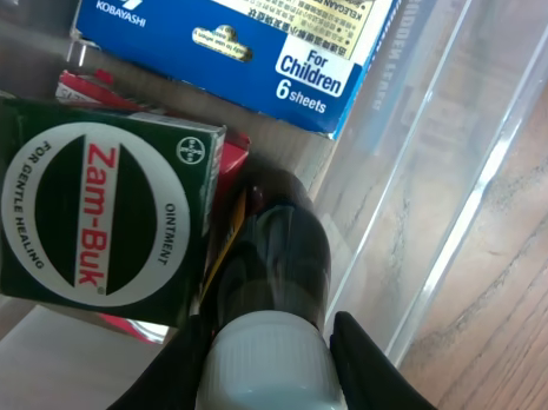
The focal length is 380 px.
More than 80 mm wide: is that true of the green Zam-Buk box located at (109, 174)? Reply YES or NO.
NO
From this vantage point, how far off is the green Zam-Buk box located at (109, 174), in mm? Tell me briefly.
106 mm or so.
